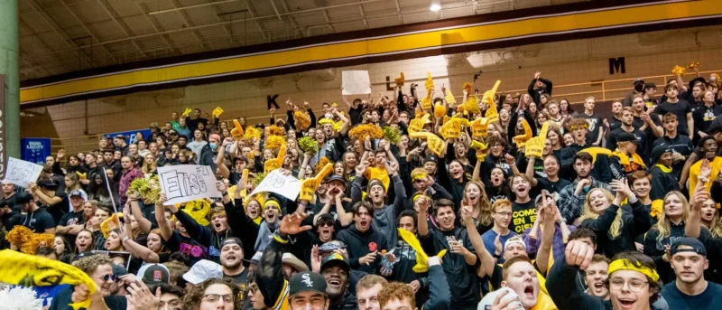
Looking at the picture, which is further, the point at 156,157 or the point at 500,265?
the point at 156,157

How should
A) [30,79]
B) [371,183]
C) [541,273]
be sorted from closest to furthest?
[541,273], [371,183], [30,79]

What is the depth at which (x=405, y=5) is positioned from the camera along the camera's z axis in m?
17.8

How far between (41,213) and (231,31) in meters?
12.1

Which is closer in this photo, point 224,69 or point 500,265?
point 500,265

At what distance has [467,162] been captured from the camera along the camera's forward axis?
8508 millimetres

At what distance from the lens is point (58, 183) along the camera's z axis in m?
9.46

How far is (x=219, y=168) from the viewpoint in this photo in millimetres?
9016

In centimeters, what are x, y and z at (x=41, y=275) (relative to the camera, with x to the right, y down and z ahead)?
(-157, 59, 288)

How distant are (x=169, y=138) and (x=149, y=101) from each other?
8.45 m

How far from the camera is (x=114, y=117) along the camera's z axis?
21719 mm

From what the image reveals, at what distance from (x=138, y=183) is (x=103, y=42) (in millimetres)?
15035

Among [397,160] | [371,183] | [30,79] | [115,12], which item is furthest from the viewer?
[30,79]

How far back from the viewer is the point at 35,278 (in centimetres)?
286

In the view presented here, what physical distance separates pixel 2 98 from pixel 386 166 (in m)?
8.18

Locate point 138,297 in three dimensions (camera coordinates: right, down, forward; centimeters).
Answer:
(-133, 85, 350)

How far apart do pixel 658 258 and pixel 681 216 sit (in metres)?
0.52

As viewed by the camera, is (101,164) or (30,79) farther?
(30,79)

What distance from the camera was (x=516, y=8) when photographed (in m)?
17.5

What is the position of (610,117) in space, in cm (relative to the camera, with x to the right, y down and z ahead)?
(523, -77, 1225)

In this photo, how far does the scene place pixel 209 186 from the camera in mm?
6605

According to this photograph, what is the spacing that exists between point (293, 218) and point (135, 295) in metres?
1.26

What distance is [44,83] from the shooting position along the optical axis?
2150 centimetres
